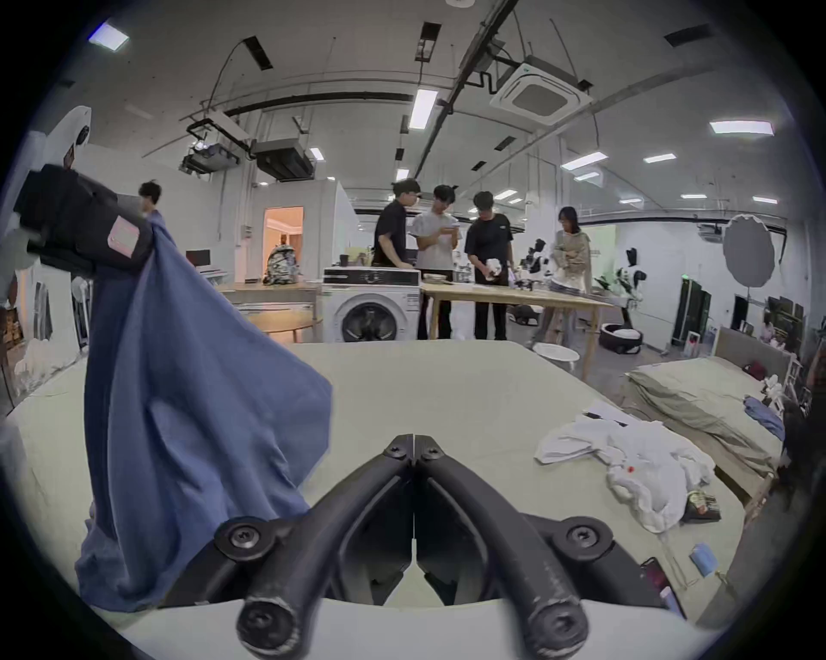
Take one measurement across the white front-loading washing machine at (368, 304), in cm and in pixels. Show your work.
True size ≈ 59.2 cm
Opposite edges: (321, 304), (419, 305)
Size in pixels = √((419 - 321)² + (305 - 304)²) = 98 px
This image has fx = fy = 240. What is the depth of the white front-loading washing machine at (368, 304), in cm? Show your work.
Distance from the camera = focal length × true size / size in pixels = 240 × 59.2 / 98 = 145.0 cm
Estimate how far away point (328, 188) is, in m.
5.399
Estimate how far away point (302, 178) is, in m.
5.189
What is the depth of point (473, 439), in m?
0.431
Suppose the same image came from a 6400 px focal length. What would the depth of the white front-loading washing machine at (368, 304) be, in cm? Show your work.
Distance from the camera = focal length × true size / size in pixels = 6400 × 59.2 / 98 = 3866.1 cm
